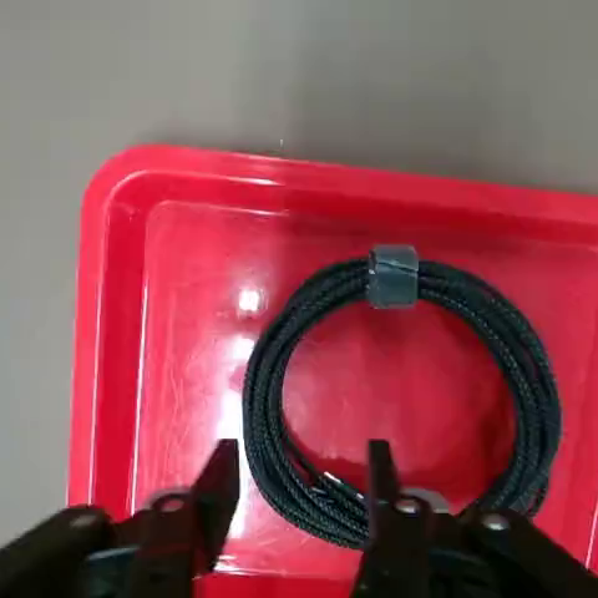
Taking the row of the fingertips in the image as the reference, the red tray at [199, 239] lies above it.
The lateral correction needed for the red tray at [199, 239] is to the left.
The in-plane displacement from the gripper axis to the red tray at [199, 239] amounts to 6.7 cm to the left and 7.2 cm up.
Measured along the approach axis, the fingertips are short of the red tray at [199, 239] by 12.3 cm.
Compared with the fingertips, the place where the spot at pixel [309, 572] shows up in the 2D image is lower.
